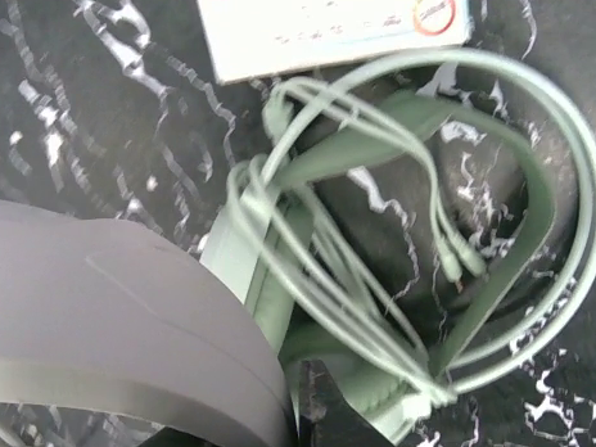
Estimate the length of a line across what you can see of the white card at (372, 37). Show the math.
True size: about 11.4 cm
Endpoints: (206, 37), (469, 37)
Size in pixels = 469 - 206 = 263 px
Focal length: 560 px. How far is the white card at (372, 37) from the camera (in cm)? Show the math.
Depth = focal length * true size / size in pixels = 560 * 11.4 / 263 = 24.3 cm
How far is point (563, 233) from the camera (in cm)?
29.4
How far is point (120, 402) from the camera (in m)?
0.08
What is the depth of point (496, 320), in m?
0.33
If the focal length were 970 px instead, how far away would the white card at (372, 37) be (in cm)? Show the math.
Depth = focal length * true size / size in pixels = 970 * 11.4 / 263 = 42.0 cm
